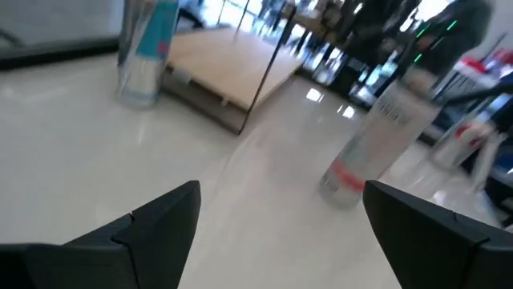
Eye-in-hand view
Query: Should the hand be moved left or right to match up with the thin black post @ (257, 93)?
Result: left
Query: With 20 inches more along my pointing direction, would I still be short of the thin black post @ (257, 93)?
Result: no
